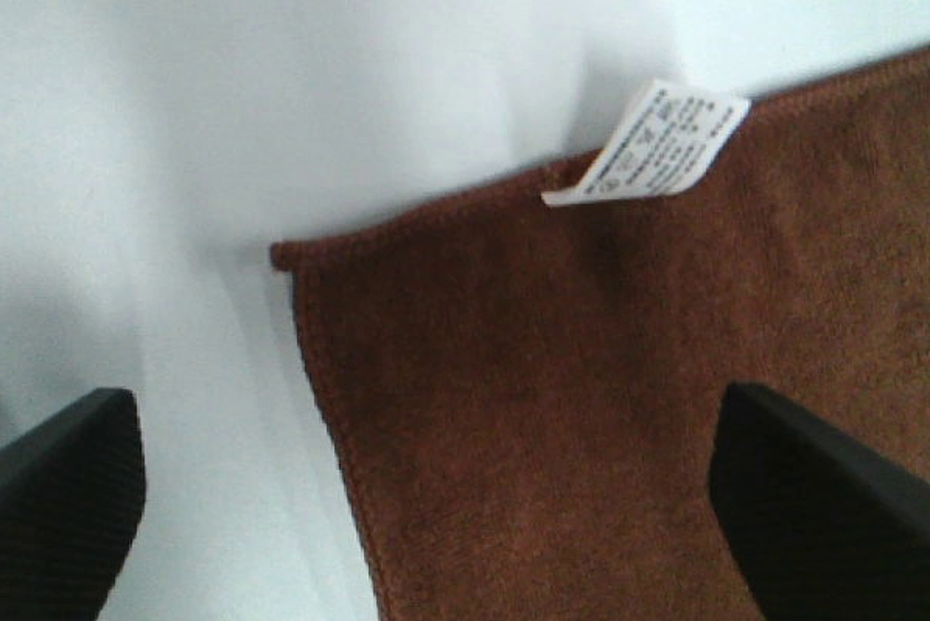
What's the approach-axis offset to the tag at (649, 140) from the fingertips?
Estimated 3.1 centimeters.
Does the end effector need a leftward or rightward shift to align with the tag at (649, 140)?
The answer is right.
